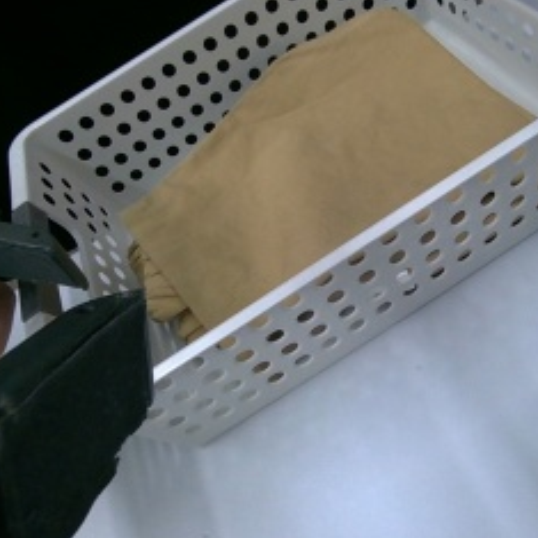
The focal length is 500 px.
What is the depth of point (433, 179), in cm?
26.8
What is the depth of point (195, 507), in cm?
23.8
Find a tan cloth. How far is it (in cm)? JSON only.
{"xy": [369, 115], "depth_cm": 29.5}
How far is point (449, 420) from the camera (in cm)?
22.1
